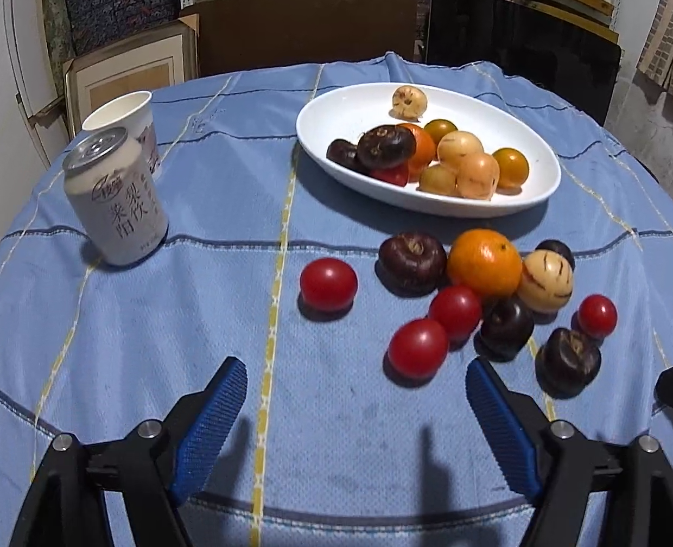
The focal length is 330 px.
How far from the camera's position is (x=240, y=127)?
13.96 inches

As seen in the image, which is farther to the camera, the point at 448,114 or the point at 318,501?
the point at 448,114

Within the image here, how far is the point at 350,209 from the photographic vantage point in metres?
0.251

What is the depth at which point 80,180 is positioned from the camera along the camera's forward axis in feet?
0.523

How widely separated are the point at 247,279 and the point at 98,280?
0.405 ft

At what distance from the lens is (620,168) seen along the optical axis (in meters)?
0.315

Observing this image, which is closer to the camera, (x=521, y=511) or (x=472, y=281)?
(x=521, y=511)

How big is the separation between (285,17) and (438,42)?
2090 mm

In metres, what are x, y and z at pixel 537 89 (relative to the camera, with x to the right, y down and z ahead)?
(0.396, -0.374, 0.506)

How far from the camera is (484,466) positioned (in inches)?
5.24

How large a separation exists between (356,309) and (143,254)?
161mm

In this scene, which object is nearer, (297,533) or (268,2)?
(297,533)

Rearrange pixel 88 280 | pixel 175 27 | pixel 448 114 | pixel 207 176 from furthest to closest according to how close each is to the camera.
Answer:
pixel 175 27
pixel 448 114
pixel 207 176
pixel 88 280

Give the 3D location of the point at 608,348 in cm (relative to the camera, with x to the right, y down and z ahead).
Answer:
(18.5, 5.2, 16.8)

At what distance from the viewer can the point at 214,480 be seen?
0.427 ft

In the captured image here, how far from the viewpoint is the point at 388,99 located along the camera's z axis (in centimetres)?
36.0

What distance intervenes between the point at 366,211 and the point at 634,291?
0.757 ft

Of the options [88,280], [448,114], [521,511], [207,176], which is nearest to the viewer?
[521,511]

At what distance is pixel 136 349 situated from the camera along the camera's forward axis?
17.4cm

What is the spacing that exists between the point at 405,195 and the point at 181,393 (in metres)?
0.180

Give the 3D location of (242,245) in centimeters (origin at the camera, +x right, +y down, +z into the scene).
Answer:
(-6.6, -2.0, 22.8)

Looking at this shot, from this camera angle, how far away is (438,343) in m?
0.155

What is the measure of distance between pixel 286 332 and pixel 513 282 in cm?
13.3
